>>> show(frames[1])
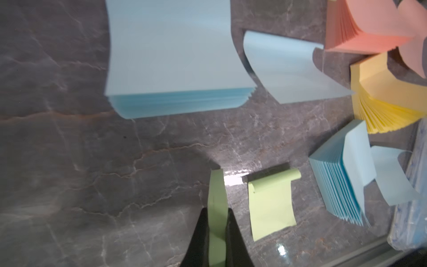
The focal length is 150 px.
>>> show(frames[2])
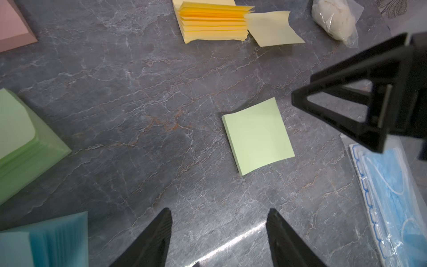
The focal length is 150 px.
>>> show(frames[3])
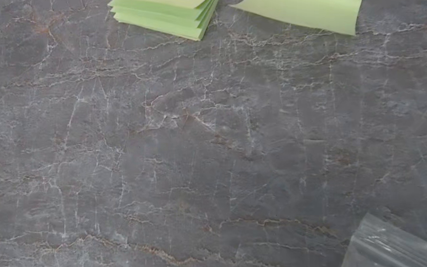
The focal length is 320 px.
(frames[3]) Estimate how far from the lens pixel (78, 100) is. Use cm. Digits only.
25.1
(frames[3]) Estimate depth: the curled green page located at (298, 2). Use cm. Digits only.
24.4
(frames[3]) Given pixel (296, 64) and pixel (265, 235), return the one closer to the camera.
pixel (265, 235)
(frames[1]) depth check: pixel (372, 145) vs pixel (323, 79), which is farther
pixel (372, 145)
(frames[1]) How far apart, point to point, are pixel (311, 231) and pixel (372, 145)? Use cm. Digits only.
12.8
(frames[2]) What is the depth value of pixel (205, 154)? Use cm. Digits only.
18.7
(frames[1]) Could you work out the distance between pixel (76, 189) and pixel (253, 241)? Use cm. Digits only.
15.2
